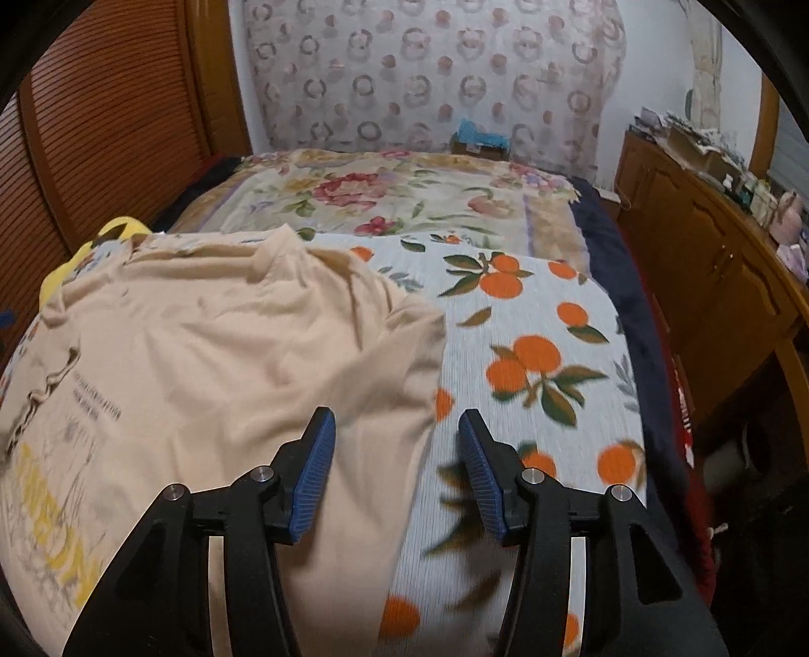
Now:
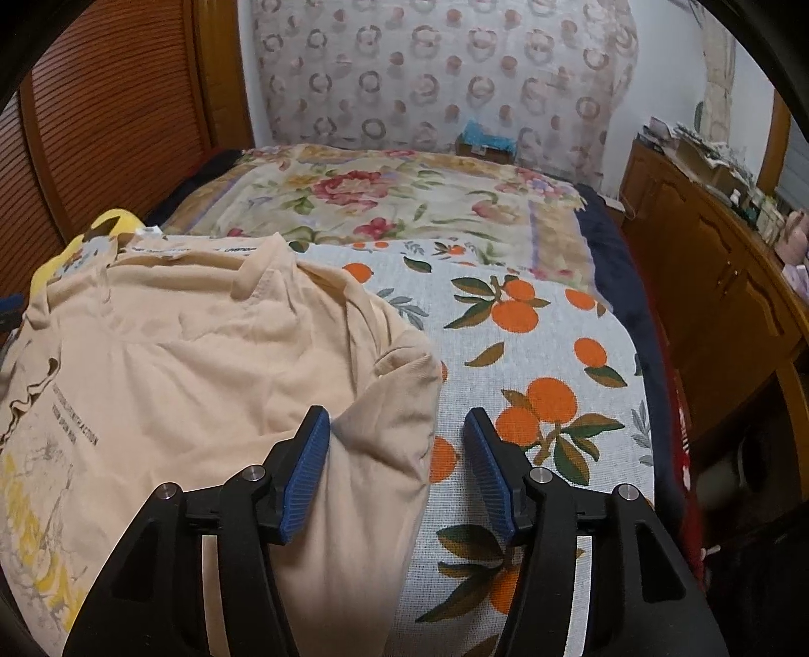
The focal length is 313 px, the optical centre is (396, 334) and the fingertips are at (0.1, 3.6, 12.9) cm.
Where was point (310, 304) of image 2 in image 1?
[318, 280]
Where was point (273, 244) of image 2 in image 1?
[283, 234]
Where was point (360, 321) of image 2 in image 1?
[364, 289]
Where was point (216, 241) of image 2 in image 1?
[228, 235]
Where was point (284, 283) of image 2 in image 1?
[295, 264]
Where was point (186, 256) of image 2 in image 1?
[201, 250]
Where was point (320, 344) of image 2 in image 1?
[328, 313]
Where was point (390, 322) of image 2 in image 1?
[390, 294]
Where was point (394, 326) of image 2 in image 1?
[393, 297]
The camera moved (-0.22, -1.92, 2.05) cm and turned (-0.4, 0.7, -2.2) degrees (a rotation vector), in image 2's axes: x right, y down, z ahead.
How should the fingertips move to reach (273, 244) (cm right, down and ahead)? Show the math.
Match in image 1: (283, 234)
Lens distortion: too large to triangulate
Depth ≈ 18.2 cm
Right of the camera ≈ -7.8 cm
Down from the camera ≈ -5.7 cm
From the fingertips = (right, down, depth) − fingertips = (-7.8, -5.7, 18.2) − (0.1, 3.6, 12.9) = (-7.9, -9.3, 5.3) cm
Between the fingers? no
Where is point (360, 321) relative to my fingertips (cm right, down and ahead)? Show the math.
Match in image 1: (364, 289)
Lens distortion: small
Without the rotation = (364, 289) rotated by (0.4, -0.7, 2.2) degrees = (362, 285)
Parallax in y = 285 − 321 = -36 px
Pixels from centre = 285 − 334 = -49 px
Depth = (focal length × move down − pixels from centre × move ahead) ÷ parallax = (313 × (-1.92) − (-49) × 2.05) ÷ (-36) = (-600.96 − (-100.45)) ÷ (-36) = -500.51 ÷ (-36) = 13.9 cm
Right of the camera = (x − centre x) × depth ÷ focal length = (360 − 396) × 13.9 ÷ 313 = -1.6 cm
Down from the camera = (y − centre y) × depth ÷ focal length = (321 − 334) × 13.9 ÷ 313 = -0.6 cm
From the fingertips = (right, down, depth) − fingertips = (-1.6, -0.6, 13.9) − (0.1, 3.6, 12.9) = (-1.7, -4.2, 1.0) cm
Between the fingers? no
